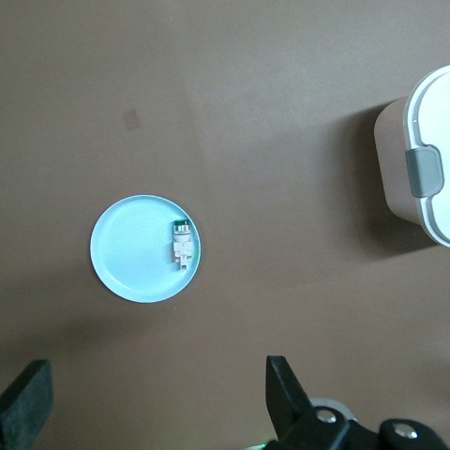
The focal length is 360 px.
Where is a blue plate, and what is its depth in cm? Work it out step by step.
Position in the image: (130, 253)
Endpoints: (89, 249), (201, 249)
Apparent size = 201 - 89 = 112 px
Actual size ≈ 18.8 cm
Depth = focal length × actual size / apparent size = 360 × 18.8 / 112 = 60.4 cm
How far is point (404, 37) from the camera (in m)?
0.577
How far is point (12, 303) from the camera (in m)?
0.637
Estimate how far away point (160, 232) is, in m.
0.620
